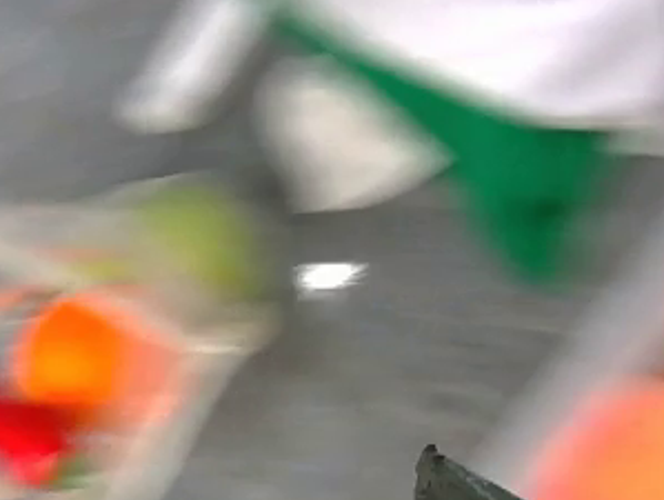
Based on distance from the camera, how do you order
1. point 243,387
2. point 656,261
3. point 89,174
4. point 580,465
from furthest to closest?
point 89,174
point 243,387
point 656,261
point 580,465

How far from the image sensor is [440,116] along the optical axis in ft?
1.370

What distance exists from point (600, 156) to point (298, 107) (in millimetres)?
150

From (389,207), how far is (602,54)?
0.116m

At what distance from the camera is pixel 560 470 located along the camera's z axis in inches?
11.84

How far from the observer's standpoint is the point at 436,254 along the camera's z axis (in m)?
0.441

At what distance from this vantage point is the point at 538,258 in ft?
1.373

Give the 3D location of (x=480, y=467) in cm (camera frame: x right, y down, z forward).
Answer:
(6.9, 10.3, 41.6)

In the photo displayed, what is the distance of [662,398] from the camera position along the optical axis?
28.7 centimetres

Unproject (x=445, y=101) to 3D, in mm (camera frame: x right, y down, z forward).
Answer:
(48, -65, 413)

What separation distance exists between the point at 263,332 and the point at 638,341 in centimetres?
19.7

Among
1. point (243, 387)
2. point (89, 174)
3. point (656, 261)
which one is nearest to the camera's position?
point (656, 261)

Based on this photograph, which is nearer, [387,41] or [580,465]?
[580,465]

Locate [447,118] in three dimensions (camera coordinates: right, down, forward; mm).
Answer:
(50, -58, 417)

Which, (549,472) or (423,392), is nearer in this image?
(549,472)

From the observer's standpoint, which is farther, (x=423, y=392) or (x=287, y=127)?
(x=287, y=127)

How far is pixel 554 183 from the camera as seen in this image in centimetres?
41.2

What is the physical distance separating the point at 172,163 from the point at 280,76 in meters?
0.075

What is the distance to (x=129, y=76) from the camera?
50.1cm

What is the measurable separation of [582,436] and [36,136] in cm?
35.5

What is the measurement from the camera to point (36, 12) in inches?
20.71

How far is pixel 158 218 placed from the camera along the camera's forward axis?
1.323ft

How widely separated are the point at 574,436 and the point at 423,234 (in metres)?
0.159
